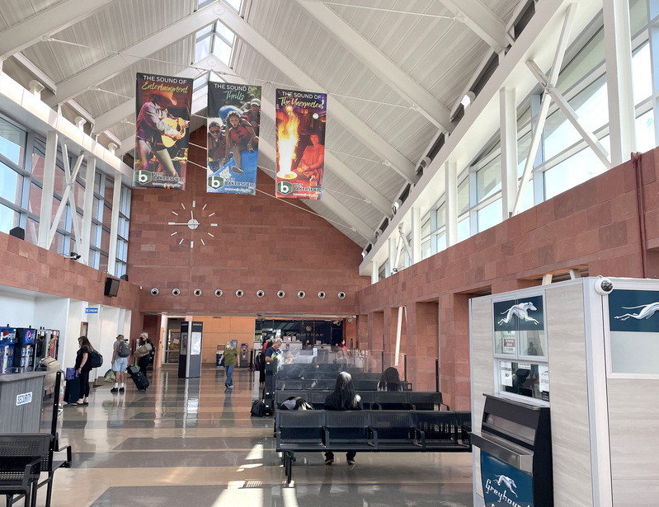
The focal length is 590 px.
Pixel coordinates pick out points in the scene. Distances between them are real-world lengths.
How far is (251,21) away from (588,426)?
16.3 meters

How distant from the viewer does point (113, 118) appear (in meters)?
20.5

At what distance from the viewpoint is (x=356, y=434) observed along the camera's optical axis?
23.9ft

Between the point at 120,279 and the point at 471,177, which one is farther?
the point at 120,279

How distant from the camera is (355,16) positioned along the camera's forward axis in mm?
12933

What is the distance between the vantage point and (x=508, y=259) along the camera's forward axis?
31.7ft

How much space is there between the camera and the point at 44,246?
1640 centimetres

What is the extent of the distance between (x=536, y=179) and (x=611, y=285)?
686 centimetres

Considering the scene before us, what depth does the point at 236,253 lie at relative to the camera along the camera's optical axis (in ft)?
90.6

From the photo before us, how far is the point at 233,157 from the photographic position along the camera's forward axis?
13.8 m

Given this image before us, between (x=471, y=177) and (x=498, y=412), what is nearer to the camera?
(x=498, y=412)

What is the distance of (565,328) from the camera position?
4222mm

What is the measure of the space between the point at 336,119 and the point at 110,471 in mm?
12121

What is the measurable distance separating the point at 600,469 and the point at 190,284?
24.8m

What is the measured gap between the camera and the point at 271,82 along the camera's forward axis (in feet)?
62.6

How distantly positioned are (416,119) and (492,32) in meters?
4.83

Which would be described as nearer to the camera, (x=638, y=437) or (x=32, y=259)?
(x=638, y=437)

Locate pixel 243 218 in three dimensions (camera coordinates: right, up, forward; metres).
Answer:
(-4.01, 1.63, 27.81)

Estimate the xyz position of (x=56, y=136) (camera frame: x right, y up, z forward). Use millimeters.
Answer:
(-7859, 3378, 17164)

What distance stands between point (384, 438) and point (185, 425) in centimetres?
497

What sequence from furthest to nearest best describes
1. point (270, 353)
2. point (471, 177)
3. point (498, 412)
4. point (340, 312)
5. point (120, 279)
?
point (340, 312) > point (120, 279) > point (270, 353) > point (471, 177) > point (498, 412)

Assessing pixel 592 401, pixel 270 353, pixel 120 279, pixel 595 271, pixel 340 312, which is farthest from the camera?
pixel 340 312

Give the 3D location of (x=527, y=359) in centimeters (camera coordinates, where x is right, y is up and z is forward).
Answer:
(162, -87, 483)
